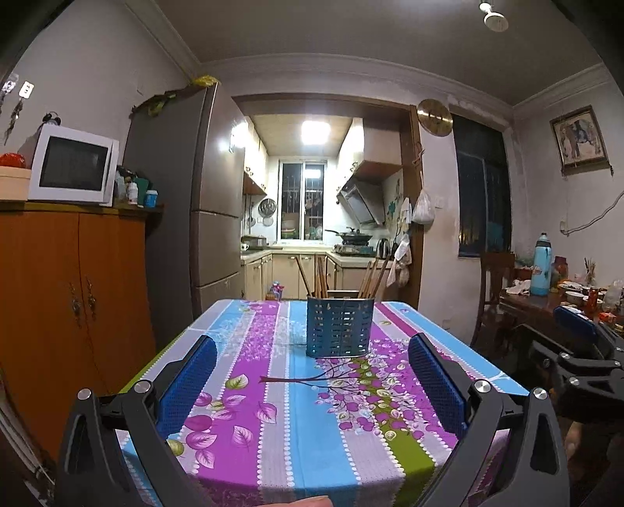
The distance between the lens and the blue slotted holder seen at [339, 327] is 502 millimetres.
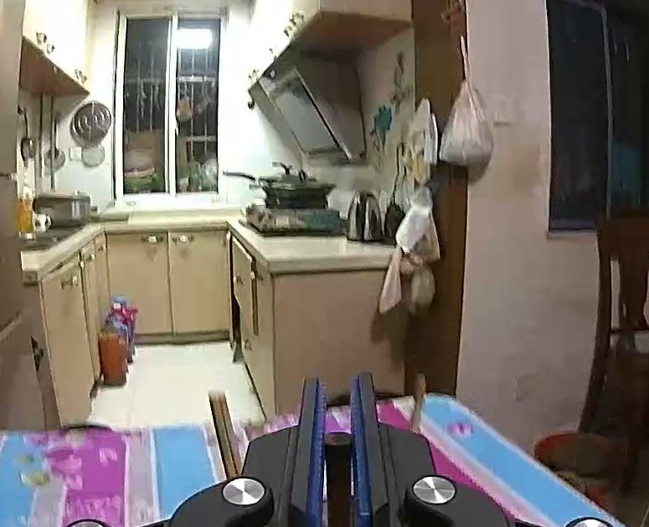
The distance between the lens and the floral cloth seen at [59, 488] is 529 millimetres.
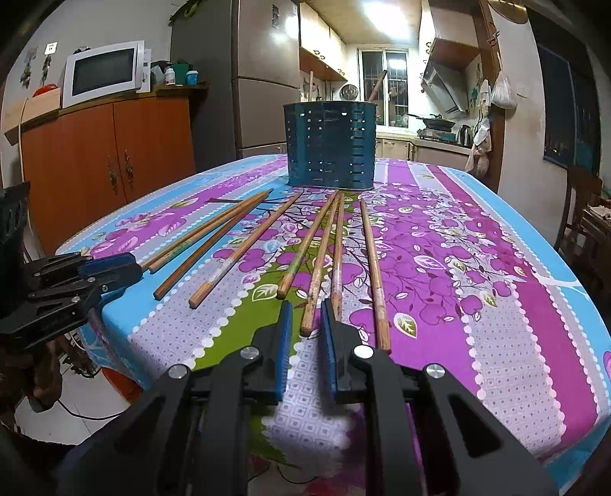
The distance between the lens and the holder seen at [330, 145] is 325 millimetres.
